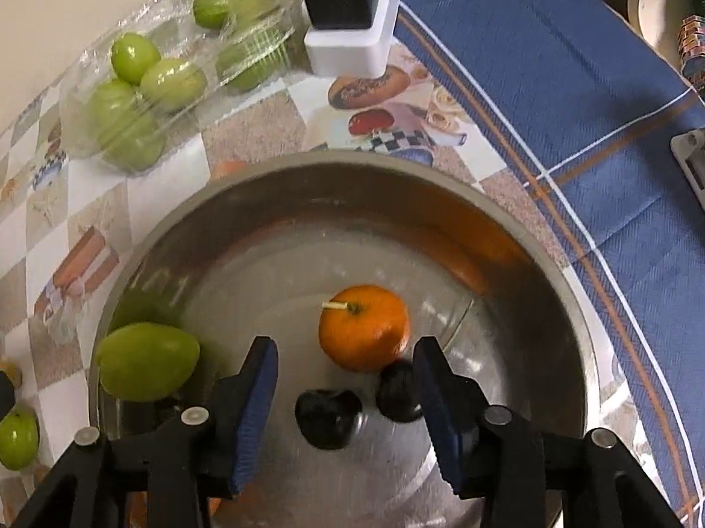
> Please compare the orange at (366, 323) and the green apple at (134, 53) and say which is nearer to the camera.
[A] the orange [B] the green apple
A
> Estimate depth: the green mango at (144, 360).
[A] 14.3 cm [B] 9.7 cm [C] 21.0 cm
A
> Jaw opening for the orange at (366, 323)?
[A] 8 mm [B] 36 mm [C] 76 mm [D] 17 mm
B
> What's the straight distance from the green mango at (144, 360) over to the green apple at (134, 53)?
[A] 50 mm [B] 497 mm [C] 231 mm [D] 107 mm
C
